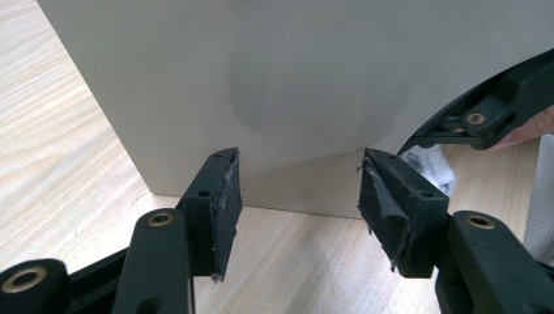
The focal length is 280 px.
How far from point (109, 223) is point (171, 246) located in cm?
10.9

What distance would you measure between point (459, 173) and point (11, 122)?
11.24 inches

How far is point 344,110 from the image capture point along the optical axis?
10.5 centimetres

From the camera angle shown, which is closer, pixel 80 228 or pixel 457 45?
pixel 457 45

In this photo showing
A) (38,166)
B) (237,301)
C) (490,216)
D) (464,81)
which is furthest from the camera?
(38,166)

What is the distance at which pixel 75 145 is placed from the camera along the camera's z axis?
17.3cm

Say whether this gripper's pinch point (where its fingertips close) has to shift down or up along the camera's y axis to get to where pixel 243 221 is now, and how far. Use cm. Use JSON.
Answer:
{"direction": "down", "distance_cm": 2.7}

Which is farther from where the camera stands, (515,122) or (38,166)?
(38,166)

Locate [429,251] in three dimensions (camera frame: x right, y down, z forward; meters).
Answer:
(0.040, 0.025, 0.074)

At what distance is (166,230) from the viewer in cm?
6.4

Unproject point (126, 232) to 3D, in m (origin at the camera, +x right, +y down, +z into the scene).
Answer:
(-0.076, 0.038, 0.143)

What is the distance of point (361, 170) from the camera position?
0.358 feet

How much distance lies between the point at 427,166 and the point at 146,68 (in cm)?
15.9

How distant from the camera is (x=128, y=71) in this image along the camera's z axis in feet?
0.29

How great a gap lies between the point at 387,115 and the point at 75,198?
0.16 metres

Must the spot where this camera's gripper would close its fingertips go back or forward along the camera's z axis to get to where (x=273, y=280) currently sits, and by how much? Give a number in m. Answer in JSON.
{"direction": "forward", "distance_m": 0.020}

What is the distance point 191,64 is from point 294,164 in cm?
5.4

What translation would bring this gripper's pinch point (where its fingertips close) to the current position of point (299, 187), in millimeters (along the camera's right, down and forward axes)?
(2, 7, 25)

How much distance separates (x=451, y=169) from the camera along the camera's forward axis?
0.17m

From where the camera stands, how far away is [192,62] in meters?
0.08

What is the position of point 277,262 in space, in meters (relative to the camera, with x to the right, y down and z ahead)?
(0.000, 0.051, 0.139)

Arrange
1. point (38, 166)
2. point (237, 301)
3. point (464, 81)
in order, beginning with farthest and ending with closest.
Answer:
point (38, 166)
point (237, 301)
point (464, 81)

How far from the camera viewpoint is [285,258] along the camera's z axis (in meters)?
0.14

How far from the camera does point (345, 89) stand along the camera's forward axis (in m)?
0.10

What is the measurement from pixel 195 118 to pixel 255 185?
0.05m

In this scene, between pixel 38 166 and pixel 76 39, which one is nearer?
pixel 76 39

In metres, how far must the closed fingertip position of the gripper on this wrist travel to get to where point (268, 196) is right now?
0.04
